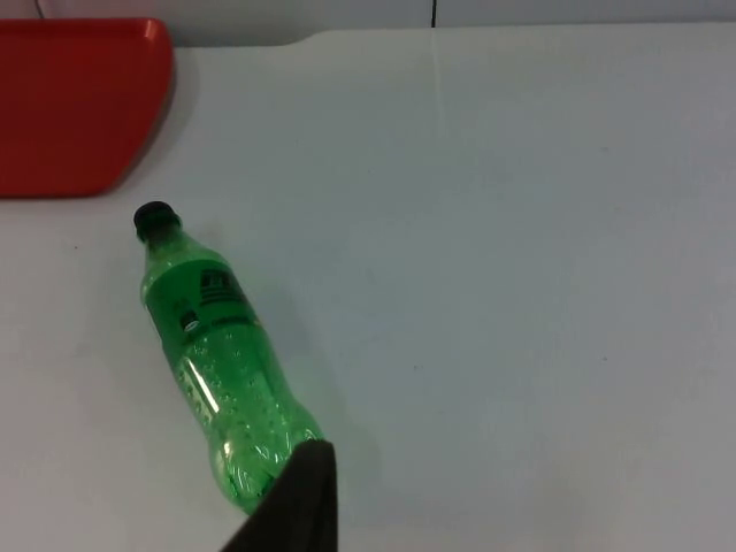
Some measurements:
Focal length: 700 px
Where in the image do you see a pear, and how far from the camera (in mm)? not in the image
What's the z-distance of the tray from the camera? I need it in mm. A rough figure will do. 640 mm
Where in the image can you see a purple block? not in the image
